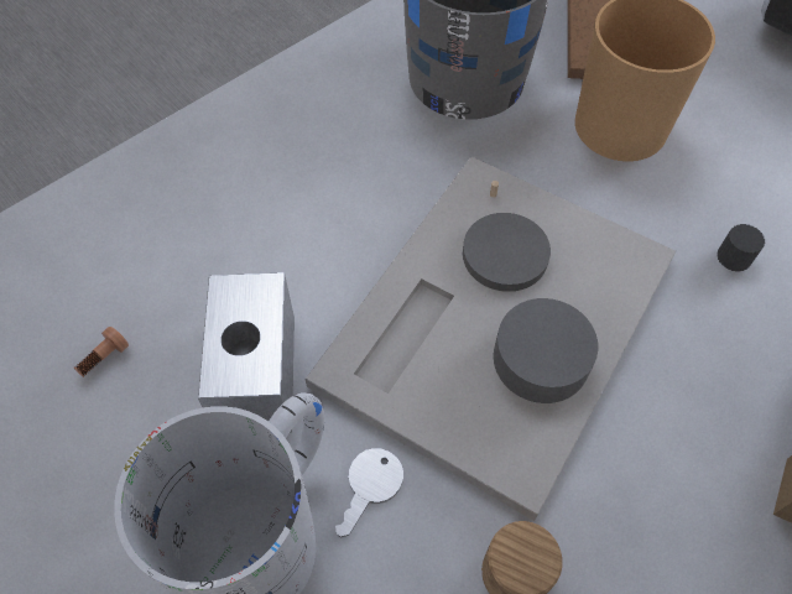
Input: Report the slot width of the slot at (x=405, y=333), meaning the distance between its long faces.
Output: 22mm
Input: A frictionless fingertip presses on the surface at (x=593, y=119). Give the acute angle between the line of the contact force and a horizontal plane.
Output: 3°
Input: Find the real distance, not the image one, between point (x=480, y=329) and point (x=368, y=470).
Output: 99mm
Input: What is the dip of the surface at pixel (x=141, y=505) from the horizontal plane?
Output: 89°
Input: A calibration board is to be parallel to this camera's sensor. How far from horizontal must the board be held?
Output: 31°
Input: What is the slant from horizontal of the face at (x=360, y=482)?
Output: 0°
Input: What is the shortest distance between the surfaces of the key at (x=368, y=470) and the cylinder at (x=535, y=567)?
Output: 52mm
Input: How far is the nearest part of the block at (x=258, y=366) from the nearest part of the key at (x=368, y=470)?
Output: 37mm
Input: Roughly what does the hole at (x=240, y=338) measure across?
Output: 20mm
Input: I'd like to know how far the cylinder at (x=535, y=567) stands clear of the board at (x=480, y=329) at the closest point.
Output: 11mm
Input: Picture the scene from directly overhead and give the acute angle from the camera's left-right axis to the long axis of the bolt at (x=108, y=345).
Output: 52°
